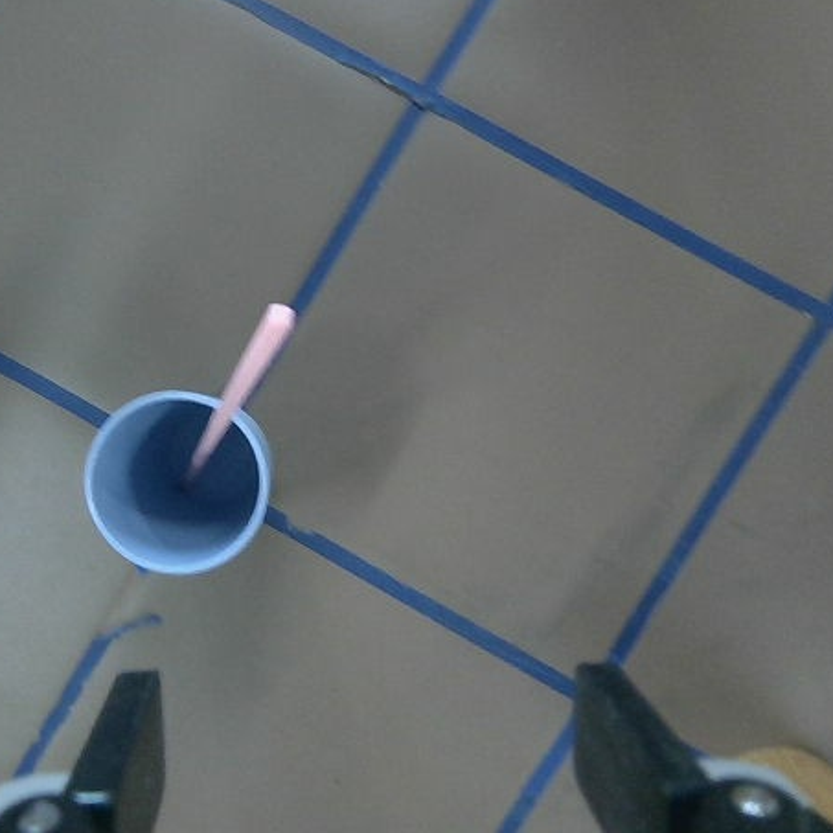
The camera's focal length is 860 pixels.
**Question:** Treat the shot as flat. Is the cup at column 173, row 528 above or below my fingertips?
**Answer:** above

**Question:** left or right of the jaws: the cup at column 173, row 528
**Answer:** left

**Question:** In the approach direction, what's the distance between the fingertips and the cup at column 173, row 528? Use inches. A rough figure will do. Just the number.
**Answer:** 10

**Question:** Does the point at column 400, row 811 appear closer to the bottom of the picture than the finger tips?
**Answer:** yes

